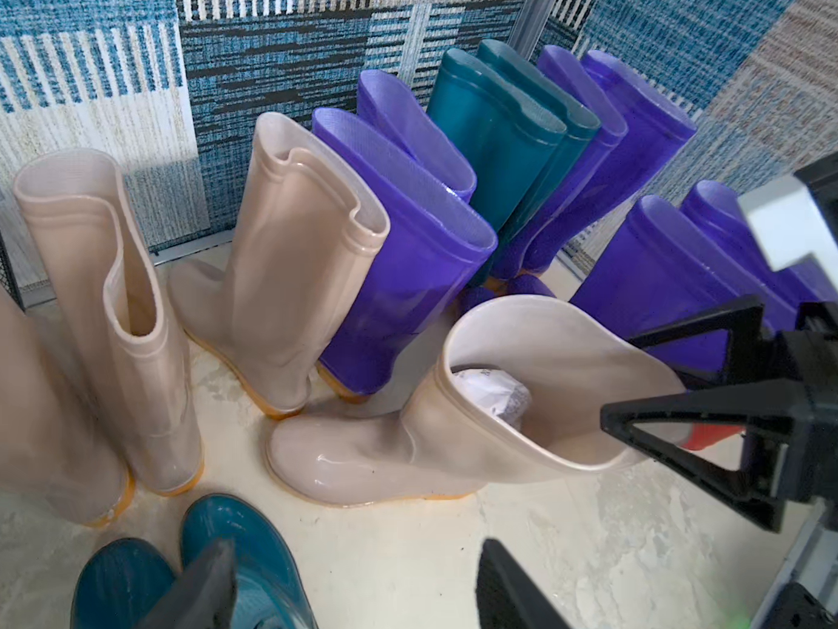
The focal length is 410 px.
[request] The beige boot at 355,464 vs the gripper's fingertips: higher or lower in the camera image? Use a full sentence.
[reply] In the camera image, the beige boot at 355,464 appears higher than the gripper's fingertips.
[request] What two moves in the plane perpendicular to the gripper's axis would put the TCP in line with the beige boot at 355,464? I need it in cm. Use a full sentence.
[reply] The in-plane displacement from the gripper axis to the beige boot at 355,464 amounts to 0.3 centimetres left and 20.5 centimetres down.
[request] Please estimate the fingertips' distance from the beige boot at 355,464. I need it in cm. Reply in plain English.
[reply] Straight-line range from the fingertips to the beige boot at 355,464: 31.8 centimetres.
